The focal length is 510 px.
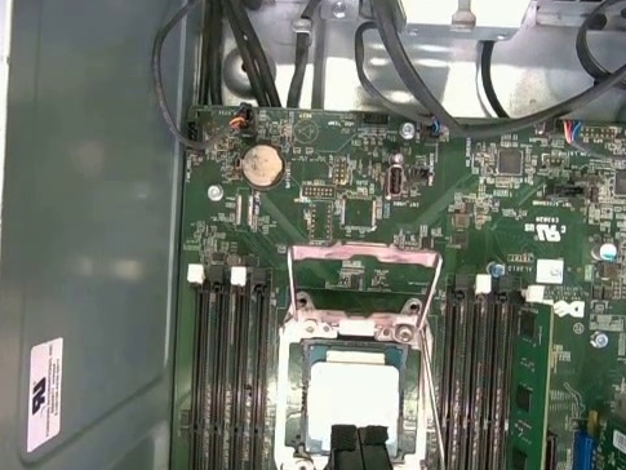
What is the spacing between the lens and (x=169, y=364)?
255 millimetres

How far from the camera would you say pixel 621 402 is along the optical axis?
0.22 metres

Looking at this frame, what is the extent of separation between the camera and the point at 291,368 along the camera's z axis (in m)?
0.25

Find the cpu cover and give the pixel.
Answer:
(355,253)

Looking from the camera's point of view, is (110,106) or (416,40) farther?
(416,40)

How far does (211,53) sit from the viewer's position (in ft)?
0.91

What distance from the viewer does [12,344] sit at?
134mm

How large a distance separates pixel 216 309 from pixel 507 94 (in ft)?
0.61

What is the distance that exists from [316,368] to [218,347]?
5.0 centimetres

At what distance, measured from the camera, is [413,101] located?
0.873 feet

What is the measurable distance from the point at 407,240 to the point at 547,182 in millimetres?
76

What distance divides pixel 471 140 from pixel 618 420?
0.15 metres

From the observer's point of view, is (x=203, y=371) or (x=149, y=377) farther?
(x=203, y=371)

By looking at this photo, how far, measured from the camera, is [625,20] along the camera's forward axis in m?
0.27

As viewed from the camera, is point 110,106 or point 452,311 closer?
point 110,106

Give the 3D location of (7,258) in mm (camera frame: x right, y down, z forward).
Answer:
(-78, 6, 131)

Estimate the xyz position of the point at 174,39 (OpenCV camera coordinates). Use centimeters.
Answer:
(-6.5, -9.2, 24.4)

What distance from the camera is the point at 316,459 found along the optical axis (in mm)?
250
